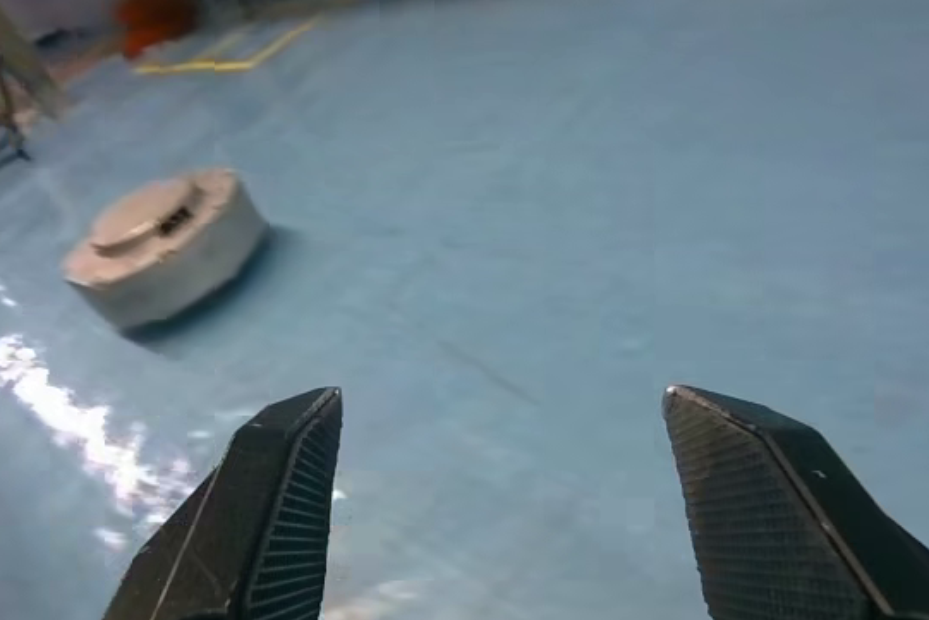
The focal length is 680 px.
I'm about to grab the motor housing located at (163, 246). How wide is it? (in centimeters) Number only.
9.2
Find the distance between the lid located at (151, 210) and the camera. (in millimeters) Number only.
324
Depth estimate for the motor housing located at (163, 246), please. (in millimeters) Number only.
306
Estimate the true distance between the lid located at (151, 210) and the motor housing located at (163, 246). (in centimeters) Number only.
2.9
